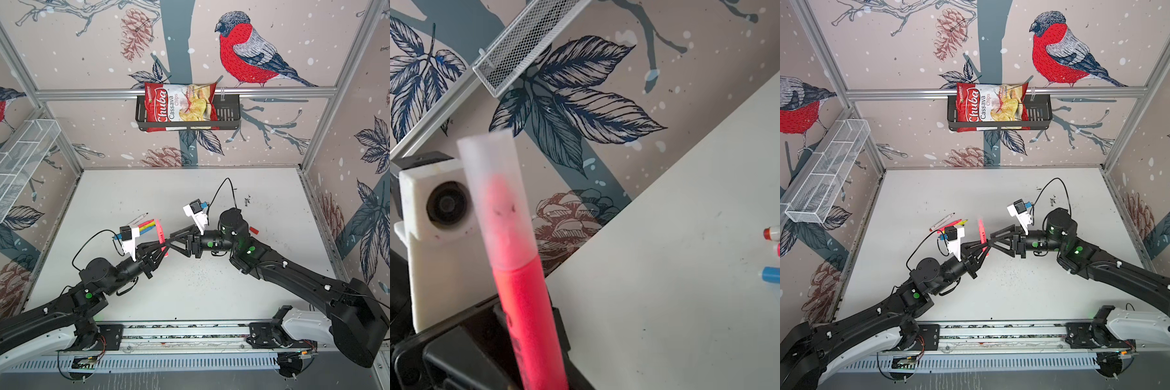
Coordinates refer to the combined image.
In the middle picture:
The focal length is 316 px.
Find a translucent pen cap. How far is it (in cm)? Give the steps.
Location: (493, 182)
Opposite edges: (474, 207), (525, 194)
Size in the image = √((525 − 474)² + (207 − 194)²) = 53 px
Actual size ≈ 1.4 cm
Distance = focal length × actual size / size in the image = 316 × 1.4 / 53 = 8.3 cm
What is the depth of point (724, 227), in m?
0.442
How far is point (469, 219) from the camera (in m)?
0.149
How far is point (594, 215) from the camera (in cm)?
71.9
